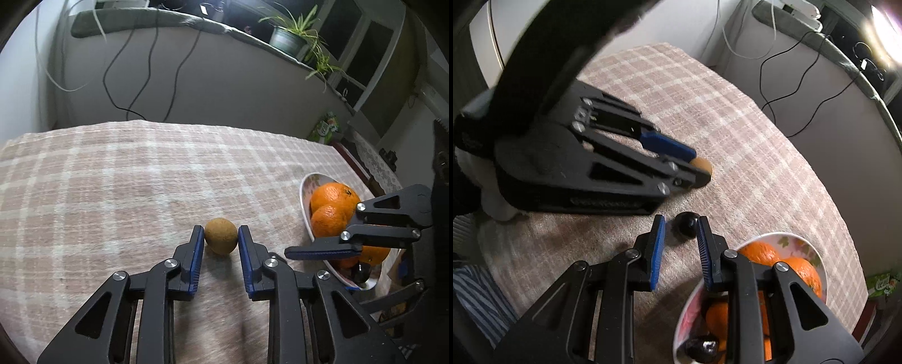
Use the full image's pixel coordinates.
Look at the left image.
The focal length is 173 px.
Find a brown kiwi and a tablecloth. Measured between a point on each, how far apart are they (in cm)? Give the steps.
Brown kiwi: at (220, 235), depth ≈ 11.7 cm
Tablecloth: at (126, 182), depth ≈ 14.4 cm
Difference across the image ≈ 9.6 cm
Depth difference = 14.4 − 11.7 = 2.7 cm
Distance = √(difference across the image² + depth difference²) = √(9.6² + 2.7²) = 10.0 cm
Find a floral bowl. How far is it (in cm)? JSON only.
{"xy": [305, 193], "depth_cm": 18.6}
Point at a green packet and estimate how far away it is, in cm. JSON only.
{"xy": [325, 128], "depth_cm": 81.0}
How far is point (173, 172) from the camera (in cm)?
17.3
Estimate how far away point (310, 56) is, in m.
0.423
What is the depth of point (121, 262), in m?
0.100
